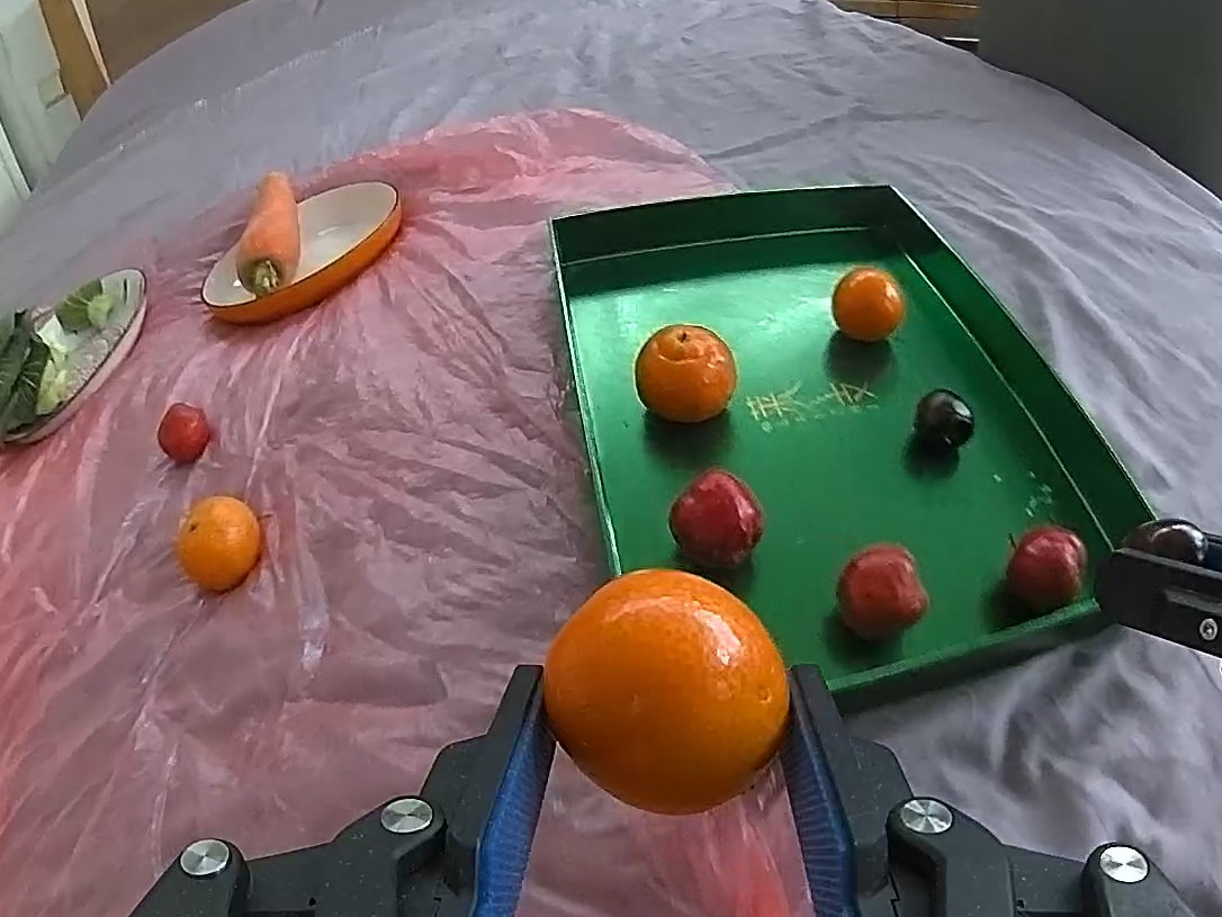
If a ripple spread out evenly in all directions from the camera, which object would it pass second, the carrot or the small red fruit @ (716, 515)?
the carrot
Should a person facing the camera turn right to look at the carrot?
yes
If the photo were rotated 90 degrees counterclockwise, would the small red fruit @ (716, 515) appear below or above the carrot?
above
After turning the picture upside down, would the carrot end up nearer the bottom edge than the small red fruit @ (716, 515)?
yes
After turning the picture upside down, would the orange @ (666, 683) end up nearer the bottom edge than the small red fruit @ (716, 515)?
no
